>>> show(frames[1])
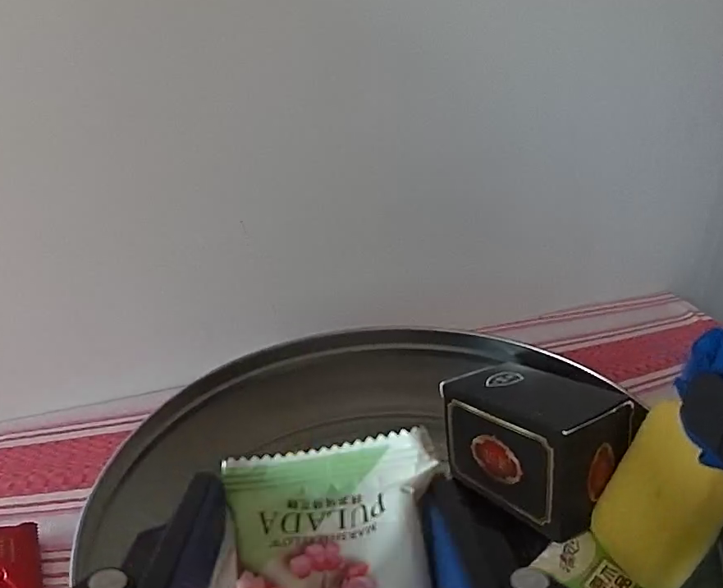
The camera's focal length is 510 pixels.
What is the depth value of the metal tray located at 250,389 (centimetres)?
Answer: approx. 26.2 cm
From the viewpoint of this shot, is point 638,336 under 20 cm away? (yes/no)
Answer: no
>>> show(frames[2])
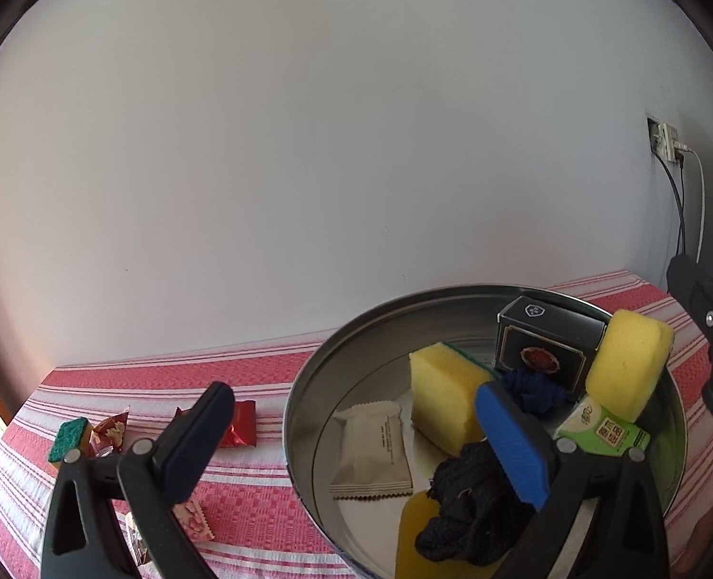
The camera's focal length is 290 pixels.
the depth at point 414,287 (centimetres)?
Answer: approx. 35.6 cm
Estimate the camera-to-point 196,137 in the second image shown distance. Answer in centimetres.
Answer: approx. 26.0 cm
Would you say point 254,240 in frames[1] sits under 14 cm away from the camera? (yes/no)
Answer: no
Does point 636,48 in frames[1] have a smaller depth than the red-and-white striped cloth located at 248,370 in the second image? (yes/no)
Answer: no
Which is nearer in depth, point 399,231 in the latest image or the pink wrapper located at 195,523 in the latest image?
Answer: the pink wrapper located at 195,523 in the latest image
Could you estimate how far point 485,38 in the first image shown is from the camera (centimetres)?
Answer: approx. 32.5 cm
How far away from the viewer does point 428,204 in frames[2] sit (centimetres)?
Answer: approx. 31.5 cm
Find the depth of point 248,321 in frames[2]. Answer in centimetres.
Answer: approx. 36.7 cm
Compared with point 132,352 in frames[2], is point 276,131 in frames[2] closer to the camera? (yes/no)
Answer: yes
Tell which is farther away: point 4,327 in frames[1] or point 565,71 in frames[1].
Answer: point 565,71 in frames[1]
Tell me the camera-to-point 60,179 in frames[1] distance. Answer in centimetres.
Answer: approx. 26.7 cm
